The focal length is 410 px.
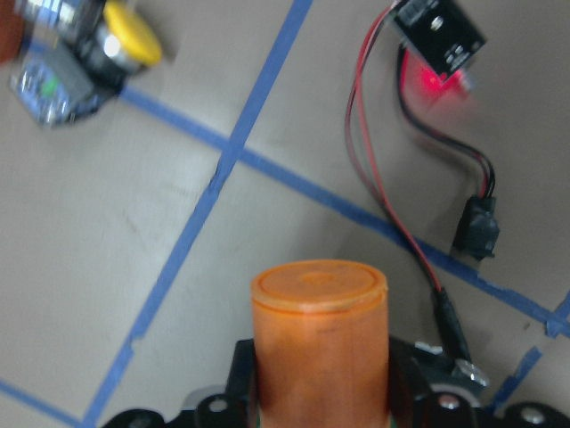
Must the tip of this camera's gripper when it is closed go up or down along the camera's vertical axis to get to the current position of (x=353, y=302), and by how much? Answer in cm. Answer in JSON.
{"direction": "up", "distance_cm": 3.1}

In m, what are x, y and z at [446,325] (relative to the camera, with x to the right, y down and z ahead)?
(0.105, 0.075, 0.275)

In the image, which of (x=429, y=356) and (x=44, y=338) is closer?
(x=429, y=356)

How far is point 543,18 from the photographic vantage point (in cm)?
24.2

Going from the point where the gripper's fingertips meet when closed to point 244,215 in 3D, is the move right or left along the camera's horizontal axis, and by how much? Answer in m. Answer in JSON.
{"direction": "left", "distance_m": 0.041}

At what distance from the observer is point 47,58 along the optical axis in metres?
0.26

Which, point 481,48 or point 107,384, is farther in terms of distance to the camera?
point 107,384

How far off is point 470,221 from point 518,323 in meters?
0.08

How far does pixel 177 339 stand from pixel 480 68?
0.875ft

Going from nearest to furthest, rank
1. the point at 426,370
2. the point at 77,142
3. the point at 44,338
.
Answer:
the point at 426,370
the point at 77,142
the point at 44,338

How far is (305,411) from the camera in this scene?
13.2 centimetres

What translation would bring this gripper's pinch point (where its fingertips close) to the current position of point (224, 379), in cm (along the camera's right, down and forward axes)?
(-5.8, 6.1, 13.6)

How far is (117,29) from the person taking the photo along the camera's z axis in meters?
0.24

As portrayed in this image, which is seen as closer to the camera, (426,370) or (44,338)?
(426,370)

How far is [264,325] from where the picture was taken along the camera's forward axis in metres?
0.13

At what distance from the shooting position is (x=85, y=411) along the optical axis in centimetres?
31.0

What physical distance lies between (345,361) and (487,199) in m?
0.18

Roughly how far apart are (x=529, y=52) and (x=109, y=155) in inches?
10.66

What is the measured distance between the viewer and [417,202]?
0.27m

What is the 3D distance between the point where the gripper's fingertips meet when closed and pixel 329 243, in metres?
0.12

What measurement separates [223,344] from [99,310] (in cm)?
9.2

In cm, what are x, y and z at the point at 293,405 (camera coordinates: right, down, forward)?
(0.1, 6.2, 13.2)

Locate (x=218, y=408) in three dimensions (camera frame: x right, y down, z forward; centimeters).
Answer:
(-1.9, 5.2, 10.9)

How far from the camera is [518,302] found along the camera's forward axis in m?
0.28

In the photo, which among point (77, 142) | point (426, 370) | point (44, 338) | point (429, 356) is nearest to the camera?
point (426, 370)

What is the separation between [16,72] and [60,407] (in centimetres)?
24.2

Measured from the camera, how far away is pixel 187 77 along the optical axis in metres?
0.26
